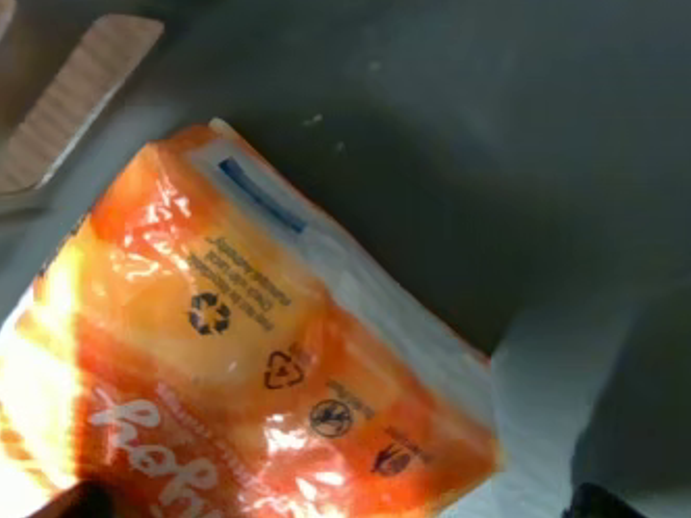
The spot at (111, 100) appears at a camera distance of 8.8 cm.
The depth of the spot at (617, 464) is 9.8 cm.
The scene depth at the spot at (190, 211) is 7.0 cm.
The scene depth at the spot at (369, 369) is 7.2 cm.
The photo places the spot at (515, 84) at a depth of 8.4 cm.
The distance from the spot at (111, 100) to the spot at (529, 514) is 8.5 cm.
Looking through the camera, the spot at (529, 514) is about 10.3 cm away.
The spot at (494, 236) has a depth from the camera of 9.0 cm.
